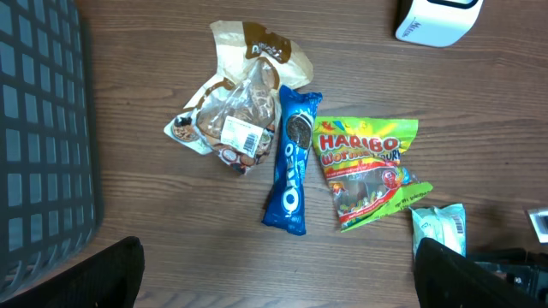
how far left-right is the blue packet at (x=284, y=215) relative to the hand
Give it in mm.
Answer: 12 mm to the right.
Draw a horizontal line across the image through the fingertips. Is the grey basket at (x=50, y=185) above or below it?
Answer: Above.
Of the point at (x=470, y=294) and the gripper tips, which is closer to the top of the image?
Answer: The gripper tips.
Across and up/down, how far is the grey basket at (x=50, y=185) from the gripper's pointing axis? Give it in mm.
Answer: 218 mm to the left and 72 mm down.
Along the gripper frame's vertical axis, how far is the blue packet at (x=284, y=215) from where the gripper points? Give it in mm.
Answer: 154 mm down.
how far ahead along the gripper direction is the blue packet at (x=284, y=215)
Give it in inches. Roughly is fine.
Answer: 8 in.
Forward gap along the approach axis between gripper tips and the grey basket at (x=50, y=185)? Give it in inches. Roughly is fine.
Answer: 6 in.
